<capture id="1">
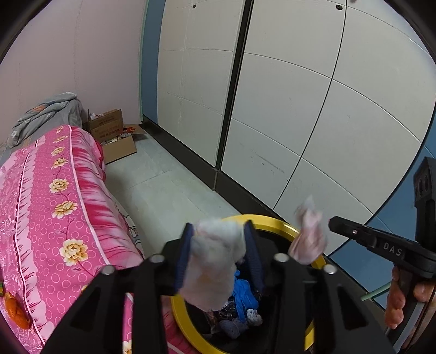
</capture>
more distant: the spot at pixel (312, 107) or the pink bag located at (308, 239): spot at pixel (312, 107)
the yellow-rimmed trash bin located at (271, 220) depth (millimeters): 304
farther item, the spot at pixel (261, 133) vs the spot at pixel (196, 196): spot at pixel (196, 196)
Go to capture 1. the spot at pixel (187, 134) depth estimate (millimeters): 1042
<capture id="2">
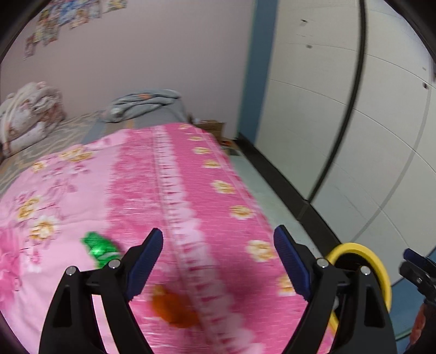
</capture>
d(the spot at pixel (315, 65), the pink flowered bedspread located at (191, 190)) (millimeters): 979
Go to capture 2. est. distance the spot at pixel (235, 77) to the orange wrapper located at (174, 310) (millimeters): 1720
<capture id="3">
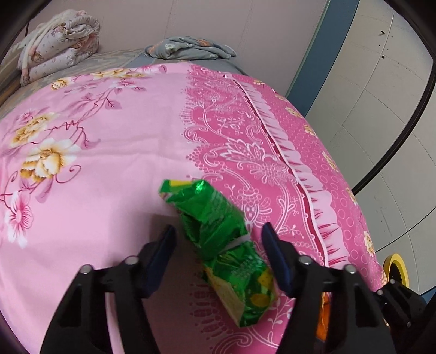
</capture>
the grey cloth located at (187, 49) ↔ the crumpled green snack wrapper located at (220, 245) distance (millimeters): 961
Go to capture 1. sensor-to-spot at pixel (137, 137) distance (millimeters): 1481
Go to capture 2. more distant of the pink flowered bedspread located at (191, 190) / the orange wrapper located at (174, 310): pink flowered bedspread
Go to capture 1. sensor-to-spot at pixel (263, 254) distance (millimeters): 83
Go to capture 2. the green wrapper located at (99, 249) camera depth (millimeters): 184
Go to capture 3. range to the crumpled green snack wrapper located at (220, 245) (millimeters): 89
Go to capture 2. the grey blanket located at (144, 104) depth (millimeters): 928
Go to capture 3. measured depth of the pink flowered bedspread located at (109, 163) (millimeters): 140
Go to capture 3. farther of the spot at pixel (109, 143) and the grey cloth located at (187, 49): grey cloth located at (187, 49)
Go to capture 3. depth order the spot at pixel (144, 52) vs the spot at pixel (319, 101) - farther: spot at pixel (319, 101)
